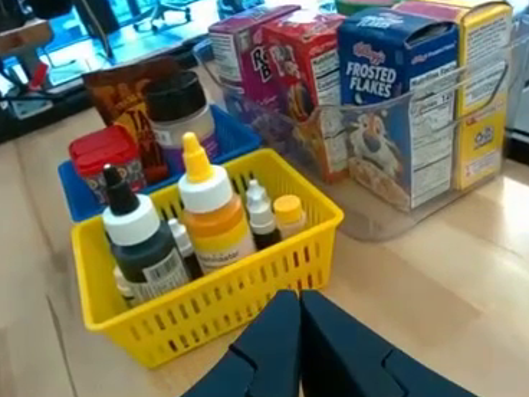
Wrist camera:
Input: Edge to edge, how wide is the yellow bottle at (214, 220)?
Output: My estimate is 27 mm.
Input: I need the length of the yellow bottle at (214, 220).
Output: close to 72 mm
